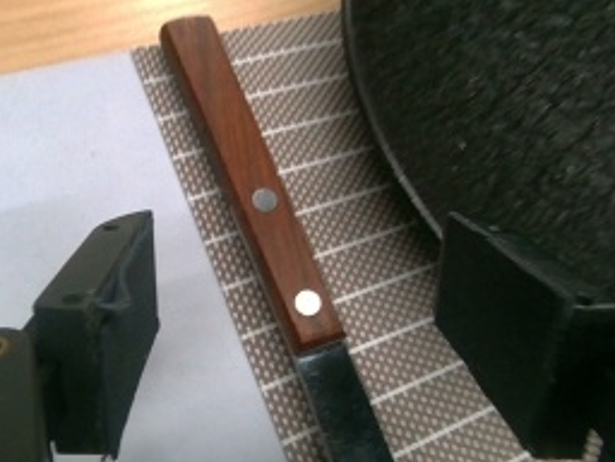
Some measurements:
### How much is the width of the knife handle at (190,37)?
1.4 cm

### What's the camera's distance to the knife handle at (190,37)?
14.5 cm

